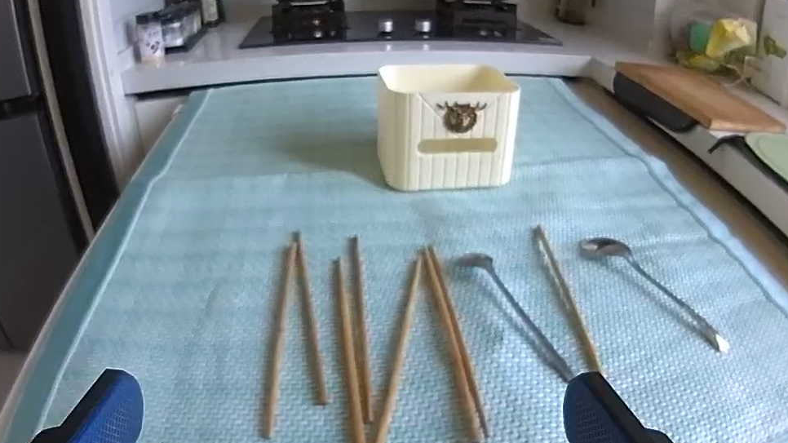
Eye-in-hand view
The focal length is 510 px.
Prompt: What's the 3D distance the cream utensil box located at (x=446, y=120) to the wooden chopstick located at (x=405, y=319) in centimetres? Reply in plain English.
Response: Roughly 25.2 centimetres in a straight line.

Prompt: The cream utensil box located at (x=446, y=120) — how wide is it in reality in centimetres? Reply in plain English.
Response: Around 16.5 centimetres, I'd say.

Prompt: If I'm looking through this camera, how far away is the cream utensil box located at (x=446, y=120) in centimetres? Reply in plain English.
Response: That's 55.7 centimetres.

Prompt: distance camera the wooden chopstick located at (x=405, y=319)
In centimetres, please. Reply in plain English.
Response: Approximately 41.6 centimetres.

